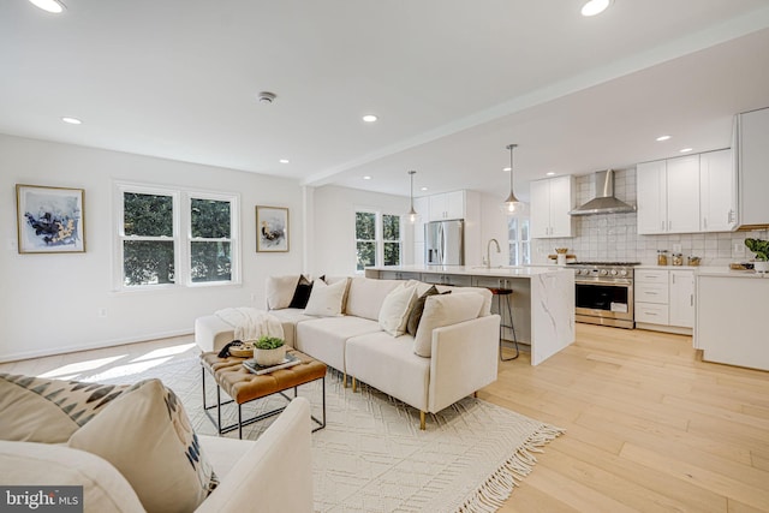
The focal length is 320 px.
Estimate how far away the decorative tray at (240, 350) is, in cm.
231.8
